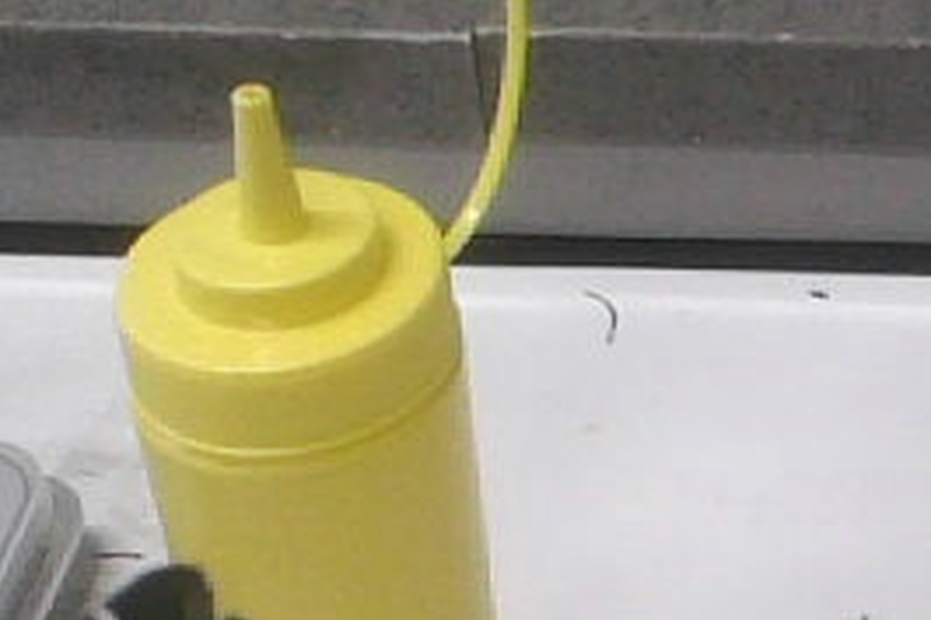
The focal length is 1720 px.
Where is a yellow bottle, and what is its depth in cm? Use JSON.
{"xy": [288, 313], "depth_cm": 30.3}
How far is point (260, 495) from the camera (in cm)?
31.2
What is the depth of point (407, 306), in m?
0.31
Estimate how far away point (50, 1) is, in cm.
54.1
